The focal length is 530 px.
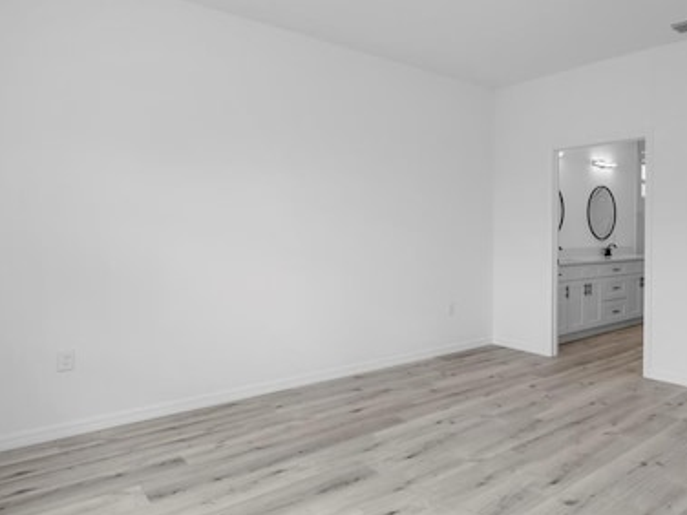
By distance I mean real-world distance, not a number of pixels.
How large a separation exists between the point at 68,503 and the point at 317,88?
3.20 m

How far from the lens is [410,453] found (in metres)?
3.01

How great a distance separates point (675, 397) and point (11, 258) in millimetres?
4468

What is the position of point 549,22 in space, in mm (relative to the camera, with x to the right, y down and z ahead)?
(1532, -1749, 3736)

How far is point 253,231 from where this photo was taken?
4131mm

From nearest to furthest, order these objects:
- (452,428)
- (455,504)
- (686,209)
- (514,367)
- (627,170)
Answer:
(455,504) < (452,428) < (686,209) < (514,367) < (627,170)

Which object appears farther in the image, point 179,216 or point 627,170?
point 627,170

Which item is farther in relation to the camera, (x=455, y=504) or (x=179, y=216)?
(x=179, y=216)

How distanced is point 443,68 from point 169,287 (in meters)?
3.13

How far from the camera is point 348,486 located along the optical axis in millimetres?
2673

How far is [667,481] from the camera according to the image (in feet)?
8.14

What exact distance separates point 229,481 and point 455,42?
355cm

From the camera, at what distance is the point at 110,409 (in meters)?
3.65

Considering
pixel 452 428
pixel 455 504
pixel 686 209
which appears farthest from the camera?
pixel 686 209

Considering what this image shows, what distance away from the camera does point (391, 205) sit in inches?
193

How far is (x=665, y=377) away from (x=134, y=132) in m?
4.39

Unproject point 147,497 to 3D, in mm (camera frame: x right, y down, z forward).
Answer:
(-892, 1119, 2705)

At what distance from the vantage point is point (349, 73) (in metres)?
4.58

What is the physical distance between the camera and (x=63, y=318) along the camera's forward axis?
3.47m

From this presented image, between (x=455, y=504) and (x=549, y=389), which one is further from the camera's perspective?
(x=549, y=389)

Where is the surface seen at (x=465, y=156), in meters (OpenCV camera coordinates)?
(1.28, -1.06, 5.40)

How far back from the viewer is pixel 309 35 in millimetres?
4294

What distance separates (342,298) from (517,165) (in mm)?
2363
